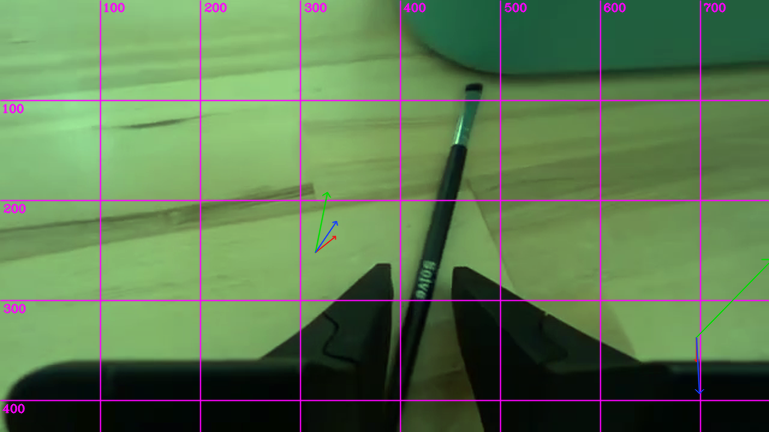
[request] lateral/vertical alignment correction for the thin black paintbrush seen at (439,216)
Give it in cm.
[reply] right 0.5, up 1.7
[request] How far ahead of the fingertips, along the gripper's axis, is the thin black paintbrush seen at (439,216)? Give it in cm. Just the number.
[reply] 1.2
